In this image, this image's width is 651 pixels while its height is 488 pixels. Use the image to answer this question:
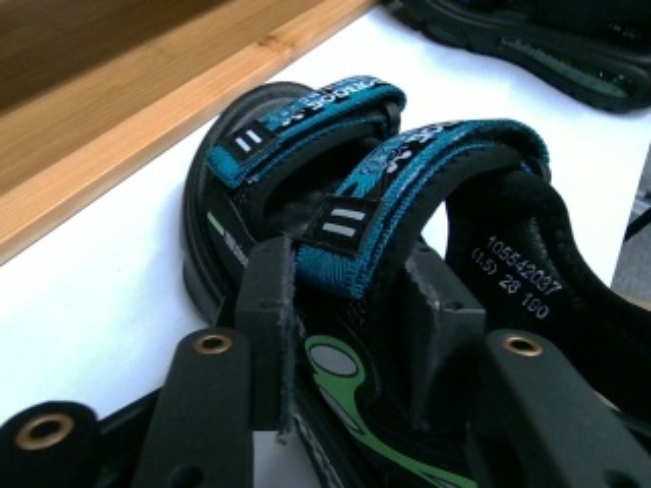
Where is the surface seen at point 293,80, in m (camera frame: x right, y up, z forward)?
(-0.018, 0.092, 0.248)

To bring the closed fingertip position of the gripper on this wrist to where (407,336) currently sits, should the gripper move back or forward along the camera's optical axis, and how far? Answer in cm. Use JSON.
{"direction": "back", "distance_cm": 3.2}

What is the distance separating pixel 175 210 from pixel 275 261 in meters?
0.112

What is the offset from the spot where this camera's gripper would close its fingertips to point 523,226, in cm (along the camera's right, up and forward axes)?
(4.9, 1.2, 0.7)

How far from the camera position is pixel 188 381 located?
0.060m

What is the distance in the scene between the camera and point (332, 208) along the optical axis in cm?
8.5

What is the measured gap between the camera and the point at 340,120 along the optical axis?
12.6 centimetres

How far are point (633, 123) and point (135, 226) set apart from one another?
10.92 inches

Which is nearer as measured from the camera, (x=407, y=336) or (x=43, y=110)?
(x=407, y=336)

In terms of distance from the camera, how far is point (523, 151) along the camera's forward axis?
10.2 cm

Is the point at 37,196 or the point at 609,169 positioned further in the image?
the point at 609,169

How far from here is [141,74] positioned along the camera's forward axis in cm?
22.6

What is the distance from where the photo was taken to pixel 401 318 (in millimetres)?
84

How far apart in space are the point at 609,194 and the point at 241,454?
0.234 metres

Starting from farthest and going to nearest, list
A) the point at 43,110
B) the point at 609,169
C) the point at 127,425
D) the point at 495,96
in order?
the point at 495,96
the point at 609,169
the point at 43,110
the point at 127,425

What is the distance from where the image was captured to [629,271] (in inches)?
43.71

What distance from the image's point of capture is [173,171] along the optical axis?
0.195 metres

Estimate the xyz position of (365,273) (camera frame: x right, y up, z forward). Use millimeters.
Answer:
(7, -5, 79)

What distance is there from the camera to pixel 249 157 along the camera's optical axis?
11.8cm

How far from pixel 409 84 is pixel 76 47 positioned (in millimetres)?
188

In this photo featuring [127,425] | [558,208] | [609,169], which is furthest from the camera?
[609,169]

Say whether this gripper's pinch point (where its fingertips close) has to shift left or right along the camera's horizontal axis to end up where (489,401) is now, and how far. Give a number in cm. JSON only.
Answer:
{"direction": "right", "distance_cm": 2.1}

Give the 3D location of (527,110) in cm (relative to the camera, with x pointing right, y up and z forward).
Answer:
(11.5, 7.6, 25.8)

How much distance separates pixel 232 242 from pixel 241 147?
28 millimetres

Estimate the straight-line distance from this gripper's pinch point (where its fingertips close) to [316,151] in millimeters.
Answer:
34

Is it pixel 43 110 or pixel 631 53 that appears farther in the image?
pixel 631 53

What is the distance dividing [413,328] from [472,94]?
0.725 feet
